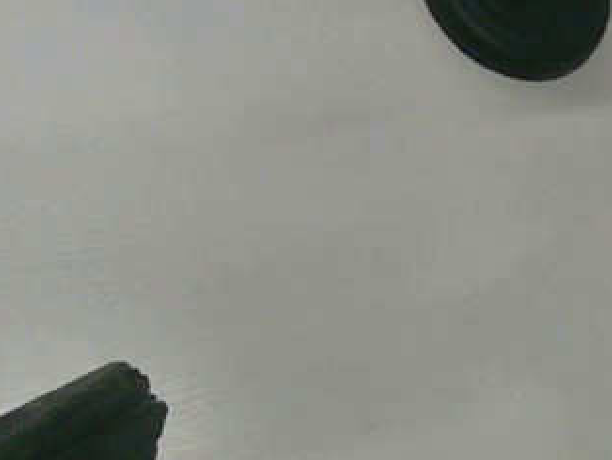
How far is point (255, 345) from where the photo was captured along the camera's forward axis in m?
0.366

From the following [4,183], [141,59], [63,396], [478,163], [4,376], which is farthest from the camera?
[478,163]

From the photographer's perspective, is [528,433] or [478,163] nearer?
[528,433]

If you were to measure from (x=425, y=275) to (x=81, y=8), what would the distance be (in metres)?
0.195

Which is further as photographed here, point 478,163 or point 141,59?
point 478,163

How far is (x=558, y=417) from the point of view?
0.388 metres

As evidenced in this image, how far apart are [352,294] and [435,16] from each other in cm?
16.0

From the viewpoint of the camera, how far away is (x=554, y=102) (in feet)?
1.477

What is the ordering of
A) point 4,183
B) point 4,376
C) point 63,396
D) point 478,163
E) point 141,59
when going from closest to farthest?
point 63,396
point 4,376
point 4,183
point 141,59
point 478,163

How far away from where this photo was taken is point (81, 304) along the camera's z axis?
0.356m

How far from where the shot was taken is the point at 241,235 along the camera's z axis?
38.2cm

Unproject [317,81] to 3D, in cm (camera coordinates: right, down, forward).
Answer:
(0.7, -7.1, 41.8)

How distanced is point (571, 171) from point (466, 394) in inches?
5.45

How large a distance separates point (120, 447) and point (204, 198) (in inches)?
9.99

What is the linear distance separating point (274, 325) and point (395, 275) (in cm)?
6.3

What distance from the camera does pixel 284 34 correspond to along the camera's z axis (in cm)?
42.2

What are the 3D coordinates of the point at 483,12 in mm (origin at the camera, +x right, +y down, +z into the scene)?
(93, -112, 439)

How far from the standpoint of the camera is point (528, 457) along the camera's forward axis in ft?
1.240

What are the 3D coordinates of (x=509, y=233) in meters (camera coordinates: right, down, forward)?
(0.102, 0.002, 0.415)

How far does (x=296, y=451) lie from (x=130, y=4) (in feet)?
0.704

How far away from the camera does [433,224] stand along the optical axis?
0.407m

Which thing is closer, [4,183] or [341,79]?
[4,183]

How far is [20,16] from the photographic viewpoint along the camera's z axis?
0.393 meters
